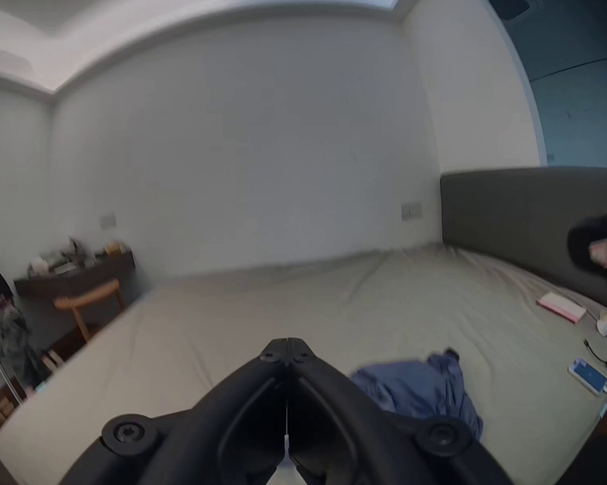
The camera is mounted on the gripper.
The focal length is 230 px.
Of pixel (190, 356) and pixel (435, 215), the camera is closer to pixel (190, 356).
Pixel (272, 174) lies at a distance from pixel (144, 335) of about 3.6 feet.
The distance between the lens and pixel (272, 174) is 4.4 feet.
